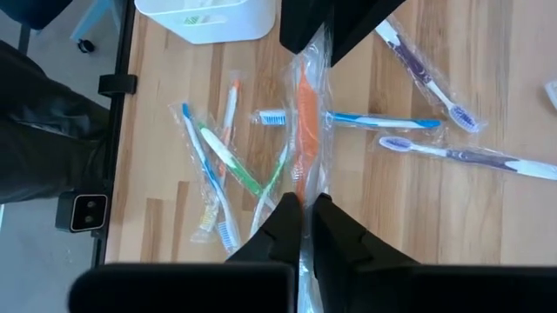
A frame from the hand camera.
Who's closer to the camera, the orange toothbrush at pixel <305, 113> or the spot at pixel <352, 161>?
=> the orange toothbrush at pixel <305, 113>
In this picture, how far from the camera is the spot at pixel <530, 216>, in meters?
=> 0.263 meters
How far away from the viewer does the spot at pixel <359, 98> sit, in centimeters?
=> 30.8 centimeters
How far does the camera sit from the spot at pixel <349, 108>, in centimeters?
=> 31.0 centimeters
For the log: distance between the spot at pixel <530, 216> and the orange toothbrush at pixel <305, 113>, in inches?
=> 11.2 inches
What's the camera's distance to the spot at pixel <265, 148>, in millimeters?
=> 329 millimeters
